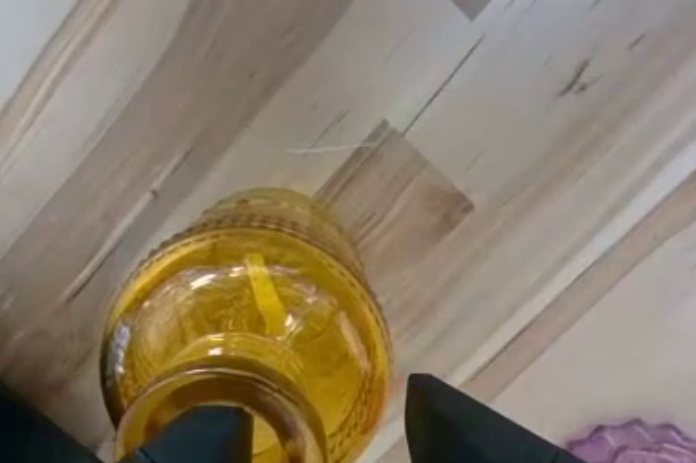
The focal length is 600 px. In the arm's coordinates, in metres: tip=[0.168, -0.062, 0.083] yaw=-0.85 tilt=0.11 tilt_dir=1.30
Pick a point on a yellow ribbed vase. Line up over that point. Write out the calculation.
Yellow ribbed vase: pixel (264, 302)
Where the gripper would land: (338, 385)
Gap right in the image ≈ -0.015 m
Gap up in the image ≈ 0.017 m
Image right, in the arm's axes = (cos(yaw), sin(yaw)) = (cos(-0.85), sin(-0.85)) = (0.660, -0.751)
Image up, in the arm's axes = (-sin(yaw), cos(yaw)) = (0.751, 0.660)
Move = gap right · image right + gap up · image up = -0.015 · (0.660, -0.751) + 0.017 · (0.751, 0.660) = (0.003, 0.022) m
New position = tip + move = (0.168, -0.062) + (0.003, 0.022) = (0.171, -0.040) m
Length of the move = √(0.003² + 0.022²) = 0.022 m
Lined up before the move (within 0.02 m)? 0.022 ≥ 0.02, so no
